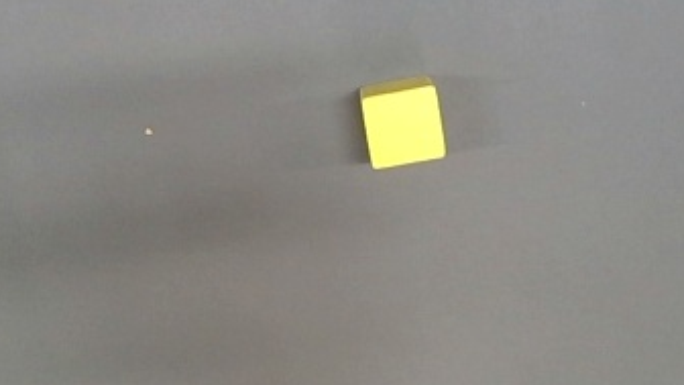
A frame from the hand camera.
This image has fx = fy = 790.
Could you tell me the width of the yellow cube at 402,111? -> 5.3 centimeters.
